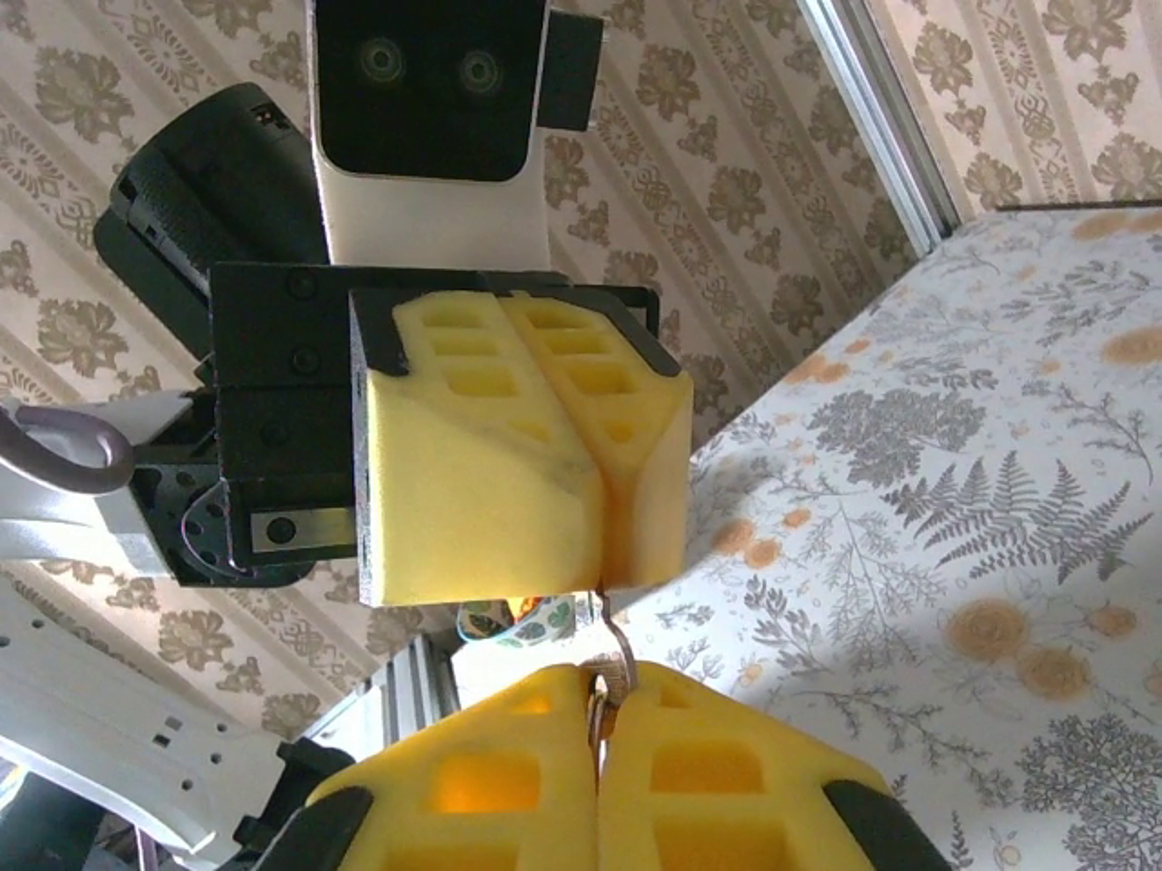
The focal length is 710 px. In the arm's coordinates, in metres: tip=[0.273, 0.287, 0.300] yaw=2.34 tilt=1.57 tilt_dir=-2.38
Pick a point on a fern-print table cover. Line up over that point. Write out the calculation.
Fern-print table cover: at (921, 579)
Spot straight below the gripper: (595, 704)
Offset right in the picture ≈ 0.064 m
Offset up in the picture ≈ 0.283 m
Picture right, in the arm's axes = (cos(yaw), sin(yaw)) = (cos(2.34), sin(2.34)) = (-0.696, 0.718)
Picture up, in the arm's axes = (-sin(yaw), cos(yaw)) = (-0.718, -0.696)
Move = offset right × picture right + offset up × picture up = 0.064 × (-0.696, 0.718) + 0.283 × (-0.718, -0.696) = (-0.248, -0.151) m
New position = tip + move = (0.273, 0.287) + (-0.248, -0.151) = (0.025, 0.136) m
Distance to move = √((-0.248)² + (-0.151)²) = 0.290 m
Lined up already (within 0.02 m)? 0.290 ≥ 0.02, so no
